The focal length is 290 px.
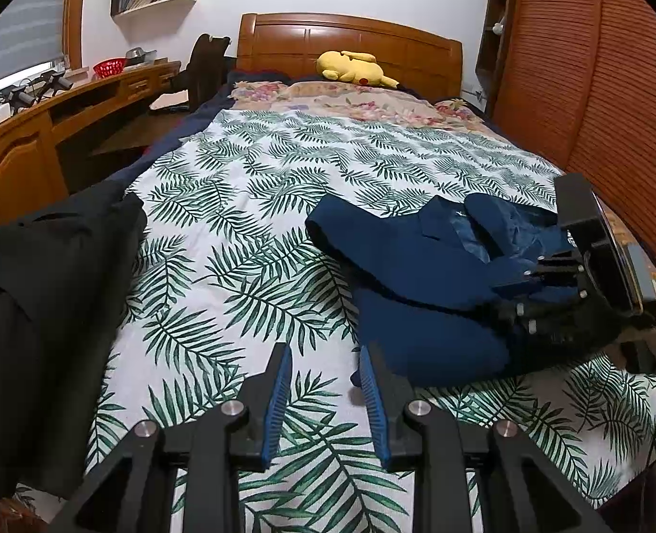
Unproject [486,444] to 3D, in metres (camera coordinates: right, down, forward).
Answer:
(0.046, 0.051, 0.064)

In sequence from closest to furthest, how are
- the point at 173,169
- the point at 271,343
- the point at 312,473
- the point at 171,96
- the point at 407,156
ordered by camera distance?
the point at 312,473
the point at 271,343
the point at 173,169
the point at 407,156
the point at 171,96

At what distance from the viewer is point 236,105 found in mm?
1048

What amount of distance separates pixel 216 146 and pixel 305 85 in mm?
965

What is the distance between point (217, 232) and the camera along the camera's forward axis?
0.380m

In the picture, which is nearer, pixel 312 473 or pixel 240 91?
pixel 312 473

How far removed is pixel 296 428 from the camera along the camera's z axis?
0.184 meters

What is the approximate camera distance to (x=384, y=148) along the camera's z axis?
74.1cm

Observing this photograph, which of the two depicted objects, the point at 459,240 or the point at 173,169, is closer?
the point at 459,240

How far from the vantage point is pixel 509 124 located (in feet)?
4.196

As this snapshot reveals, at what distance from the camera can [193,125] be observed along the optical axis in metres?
0.808

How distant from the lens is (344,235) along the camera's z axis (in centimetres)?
27.6

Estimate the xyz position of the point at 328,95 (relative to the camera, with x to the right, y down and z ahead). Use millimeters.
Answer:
(1, -858, 1294)

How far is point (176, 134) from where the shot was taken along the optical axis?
0.731 meters

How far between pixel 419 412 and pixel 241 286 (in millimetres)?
272

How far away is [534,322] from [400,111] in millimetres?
1306

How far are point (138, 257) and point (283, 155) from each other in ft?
1.308

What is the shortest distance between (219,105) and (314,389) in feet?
3.855

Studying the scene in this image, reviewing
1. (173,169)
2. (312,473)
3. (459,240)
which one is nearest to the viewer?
(312,473)

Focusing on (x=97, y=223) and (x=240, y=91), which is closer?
(x=97, y=223)

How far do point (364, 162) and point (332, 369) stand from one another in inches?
20.52

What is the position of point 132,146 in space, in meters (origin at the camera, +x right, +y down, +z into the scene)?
(-0.780, -0.485, 0.910)

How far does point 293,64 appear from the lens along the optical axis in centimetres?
146.3
